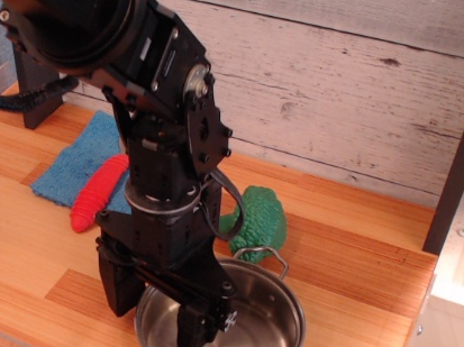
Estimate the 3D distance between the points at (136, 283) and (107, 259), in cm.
3.5
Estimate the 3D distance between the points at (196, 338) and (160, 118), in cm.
12.6
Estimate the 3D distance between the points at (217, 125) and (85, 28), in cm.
12.3
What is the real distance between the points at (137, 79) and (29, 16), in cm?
6.0
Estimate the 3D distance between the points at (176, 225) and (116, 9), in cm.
15.0
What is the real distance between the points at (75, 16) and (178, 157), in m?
0.119
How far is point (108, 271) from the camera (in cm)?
41.5
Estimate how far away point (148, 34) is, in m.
0.271
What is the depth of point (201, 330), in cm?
38.4
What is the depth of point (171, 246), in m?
0.367
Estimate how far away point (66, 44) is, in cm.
23.5
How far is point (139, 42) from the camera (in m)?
0.267
